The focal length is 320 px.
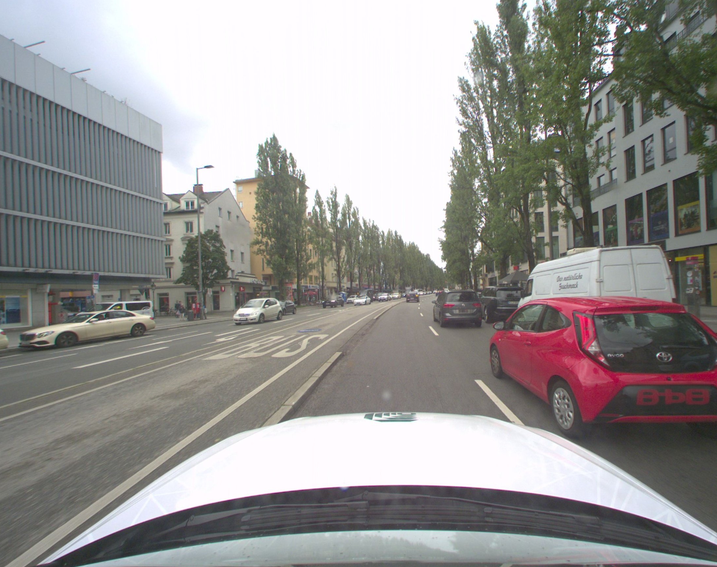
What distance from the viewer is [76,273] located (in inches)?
1113

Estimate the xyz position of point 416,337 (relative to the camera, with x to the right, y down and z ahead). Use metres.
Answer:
(2.04, 1.82, 10.67)

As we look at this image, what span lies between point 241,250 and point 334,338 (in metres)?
53.6

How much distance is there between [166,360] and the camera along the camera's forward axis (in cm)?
818

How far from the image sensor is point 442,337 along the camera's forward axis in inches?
416

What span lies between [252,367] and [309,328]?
24.0ft

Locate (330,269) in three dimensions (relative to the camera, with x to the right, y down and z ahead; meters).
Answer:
(-6.24, -3.32, 78.52)

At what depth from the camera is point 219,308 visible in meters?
51.9

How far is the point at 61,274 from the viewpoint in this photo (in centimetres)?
2806

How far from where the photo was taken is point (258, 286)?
194 ft

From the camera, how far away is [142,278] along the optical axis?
34.4 meters

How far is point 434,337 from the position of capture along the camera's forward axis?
10429mm

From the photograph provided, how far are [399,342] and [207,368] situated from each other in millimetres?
5167

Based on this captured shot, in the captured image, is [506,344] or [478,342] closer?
[506,344]

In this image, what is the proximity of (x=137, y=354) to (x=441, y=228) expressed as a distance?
48.1 meters

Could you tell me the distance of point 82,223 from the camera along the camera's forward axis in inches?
1164

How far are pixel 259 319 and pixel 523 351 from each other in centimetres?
1858

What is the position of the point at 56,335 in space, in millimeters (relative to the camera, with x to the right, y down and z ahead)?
(-12293, 2126, 14222)

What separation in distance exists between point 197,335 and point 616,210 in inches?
1283

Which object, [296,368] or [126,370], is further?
[126,370]

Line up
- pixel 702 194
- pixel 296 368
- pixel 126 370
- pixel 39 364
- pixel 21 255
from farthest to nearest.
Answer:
pixel 21 255, pixel 702 194, pixel 39 364, pixel 126 370, pixel 296 368

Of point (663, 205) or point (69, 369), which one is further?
point (663, 205)

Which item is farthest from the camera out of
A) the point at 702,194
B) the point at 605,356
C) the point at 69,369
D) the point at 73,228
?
the point at 73,228
